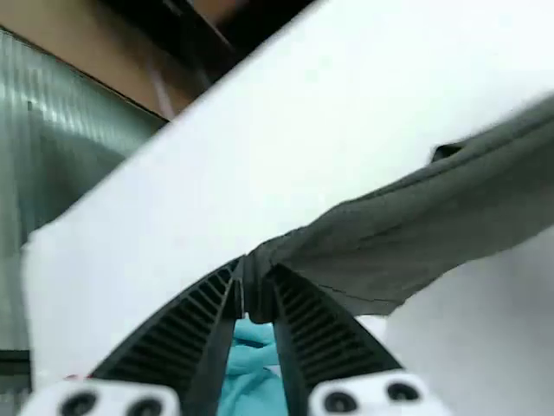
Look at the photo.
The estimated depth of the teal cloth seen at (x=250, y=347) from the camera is 352 mm.
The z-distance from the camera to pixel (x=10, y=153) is 812 mm.
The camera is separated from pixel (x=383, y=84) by 403 mm.
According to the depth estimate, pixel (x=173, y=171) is 517 mm from the camera.
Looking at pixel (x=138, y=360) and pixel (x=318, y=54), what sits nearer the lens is pixel (x=138, y=360).
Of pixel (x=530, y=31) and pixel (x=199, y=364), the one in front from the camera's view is pixel (x=199, y=364).
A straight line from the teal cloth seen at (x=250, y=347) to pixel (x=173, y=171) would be 265 mm long.
